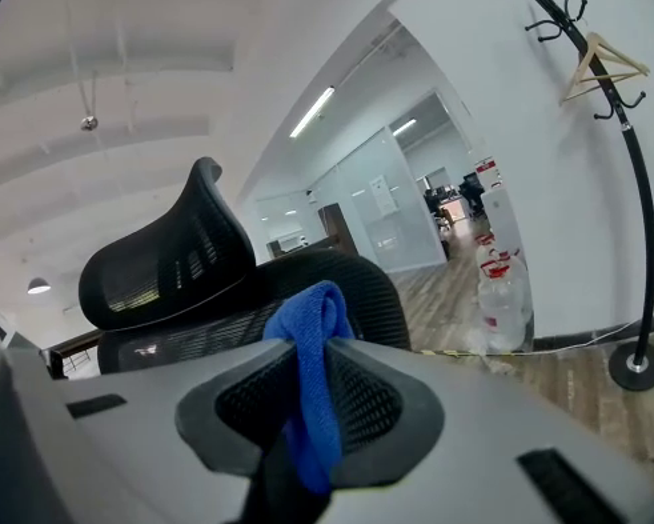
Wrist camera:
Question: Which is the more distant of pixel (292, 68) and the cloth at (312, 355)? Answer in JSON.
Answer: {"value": "pixel (292, 68)"}

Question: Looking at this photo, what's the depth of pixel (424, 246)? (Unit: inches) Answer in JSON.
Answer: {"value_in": 121.7}

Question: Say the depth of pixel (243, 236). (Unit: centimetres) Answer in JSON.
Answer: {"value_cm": 14.6}

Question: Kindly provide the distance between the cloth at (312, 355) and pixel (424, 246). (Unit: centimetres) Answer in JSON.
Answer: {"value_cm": 339.2}

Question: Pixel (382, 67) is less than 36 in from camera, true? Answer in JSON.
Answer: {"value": false}

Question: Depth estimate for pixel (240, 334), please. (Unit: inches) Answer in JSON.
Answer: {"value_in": 7.9}

